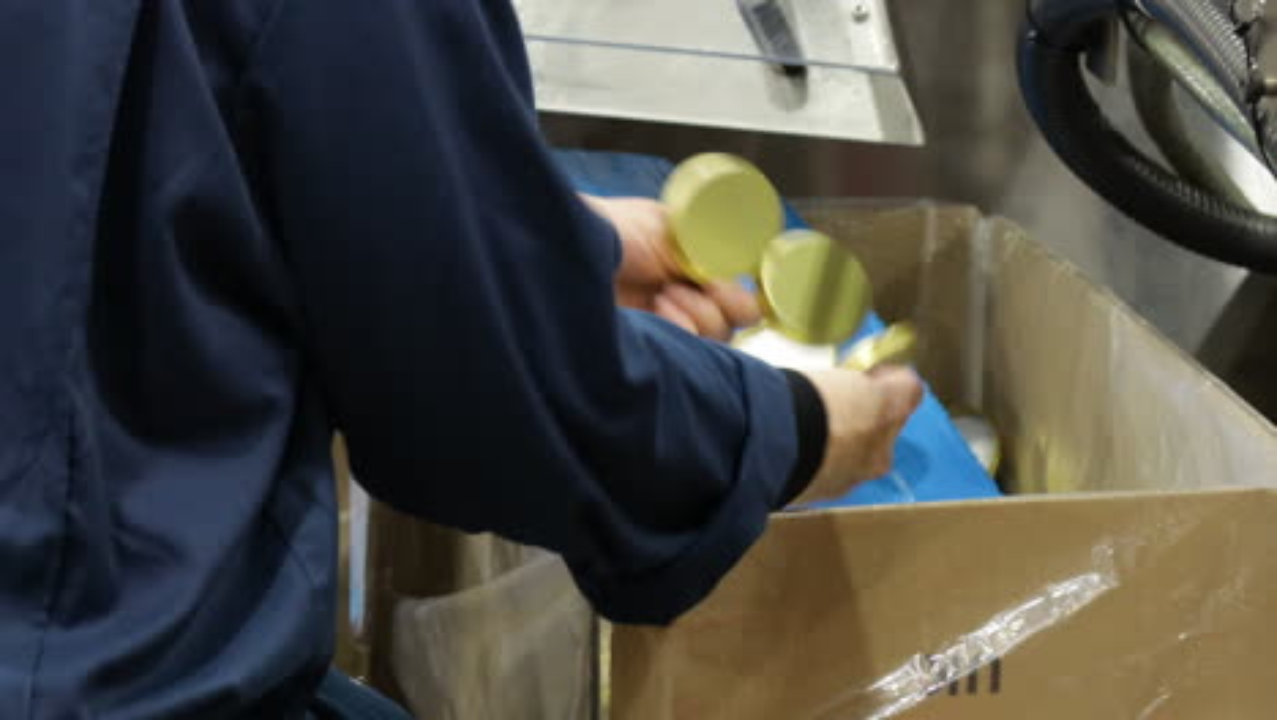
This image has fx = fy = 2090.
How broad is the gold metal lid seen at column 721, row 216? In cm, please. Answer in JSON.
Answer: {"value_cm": 7.0}
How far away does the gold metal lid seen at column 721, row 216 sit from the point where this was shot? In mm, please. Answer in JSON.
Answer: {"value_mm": 1150}
